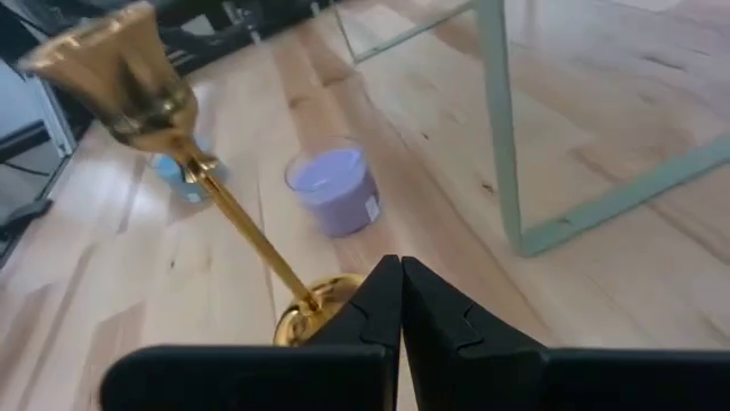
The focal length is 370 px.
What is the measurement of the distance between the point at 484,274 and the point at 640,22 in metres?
0.257

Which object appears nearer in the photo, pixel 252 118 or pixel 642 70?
pixel 642 70

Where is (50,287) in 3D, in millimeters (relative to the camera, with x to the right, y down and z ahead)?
(-264, 66, 305)

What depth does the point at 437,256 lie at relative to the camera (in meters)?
0.200

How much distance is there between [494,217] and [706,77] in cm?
16.3

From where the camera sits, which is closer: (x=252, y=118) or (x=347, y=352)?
(x=347, y=352)

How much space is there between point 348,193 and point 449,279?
0.074m

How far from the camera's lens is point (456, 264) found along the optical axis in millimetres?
193

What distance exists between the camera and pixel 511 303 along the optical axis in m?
0.169

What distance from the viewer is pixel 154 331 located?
231 millimetres

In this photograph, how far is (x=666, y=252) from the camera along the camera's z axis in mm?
161

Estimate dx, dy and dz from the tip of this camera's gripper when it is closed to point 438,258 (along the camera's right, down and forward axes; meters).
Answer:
(0.028, 0.009, 0.090)

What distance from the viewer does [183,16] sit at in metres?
0.874

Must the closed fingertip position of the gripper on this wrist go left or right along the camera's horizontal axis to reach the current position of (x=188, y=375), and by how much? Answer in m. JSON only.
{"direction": "left", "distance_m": 0.027}

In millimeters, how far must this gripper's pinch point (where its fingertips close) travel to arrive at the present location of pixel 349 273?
103

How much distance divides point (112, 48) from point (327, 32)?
474 mm

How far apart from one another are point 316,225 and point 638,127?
0.672 feet

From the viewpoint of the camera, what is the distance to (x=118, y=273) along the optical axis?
0.941 feet

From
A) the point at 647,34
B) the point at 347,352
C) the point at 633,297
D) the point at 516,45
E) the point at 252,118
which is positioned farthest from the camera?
the point at 252,118

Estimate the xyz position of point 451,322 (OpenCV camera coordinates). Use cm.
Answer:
(1.5, 2.0, 6.5)

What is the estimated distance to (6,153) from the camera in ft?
1.972

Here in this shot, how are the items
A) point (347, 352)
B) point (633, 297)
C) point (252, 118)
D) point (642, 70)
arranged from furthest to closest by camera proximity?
1. point (252, 118)
2. point (642, 70)
3. point (633, 297)
4. point (347, 352)

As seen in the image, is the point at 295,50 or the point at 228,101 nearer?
the point at 228,101

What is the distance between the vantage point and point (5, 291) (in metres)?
0.325

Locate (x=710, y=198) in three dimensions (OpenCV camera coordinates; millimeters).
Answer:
(161, -5, 172)

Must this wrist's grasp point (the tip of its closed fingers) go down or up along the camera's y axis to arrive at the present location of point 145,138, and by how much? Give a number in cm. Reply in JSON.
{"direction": "up", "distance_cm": 3.7}

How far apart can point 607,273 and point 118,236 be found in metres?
0.365
